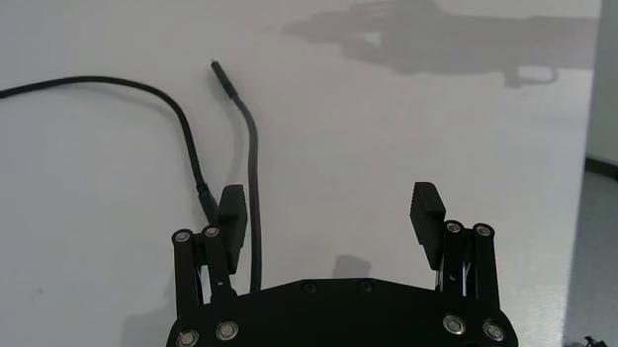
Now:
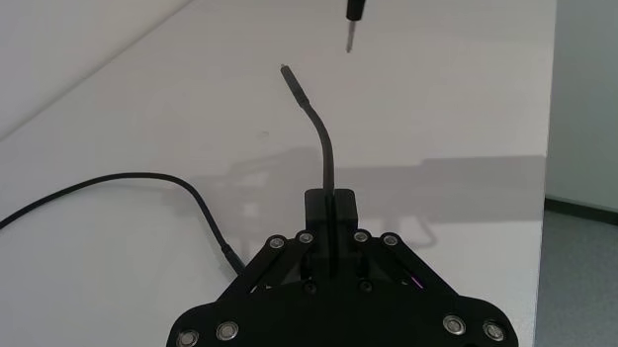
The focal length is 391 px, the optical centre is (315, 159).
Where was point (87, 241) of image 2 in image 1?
[57, 147]
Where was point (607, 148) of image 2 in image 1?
[616, 97]
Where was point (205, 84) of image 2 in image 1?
out of view
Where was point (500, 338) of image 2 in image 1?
on the gripper
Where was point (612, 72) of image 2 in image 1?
out of view
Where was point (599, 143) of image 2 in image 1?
[608, 92]
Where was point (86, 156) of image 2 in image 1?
[57, 56]
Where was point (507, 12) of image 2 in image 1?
out of view
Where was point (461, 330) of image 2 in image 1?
on the gripper
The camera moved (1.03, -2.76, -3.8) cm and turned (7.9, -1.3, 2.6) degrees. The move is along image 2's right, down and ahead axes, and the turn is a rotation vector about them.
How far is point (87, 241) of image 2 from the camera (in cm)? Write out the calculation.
Match in image 1: (57, 147)
Lens distortion: small
With the camera's turn undone = (57, 147) rotated by (-7.9, 1.3, -2.6) degrees = (69, 212)
Disparity in y = 212 − 241 = -29 px
Pixels from centre = 212 − 159 = 53 px
Depth = (focal length × move down − pixels from centre × move ahead) / disparity = (391 × (-2.76) − 53 × (-3.8)) / (-29) = (-1079.16 − (-201.4)) / (-29) = -877.76 / (-29) = 30.3 cm
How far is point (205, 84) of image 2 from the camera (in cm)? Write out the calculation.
Match in image 1: out of view, so can't triangulate
Depth by eye ≈ 43.8 cm
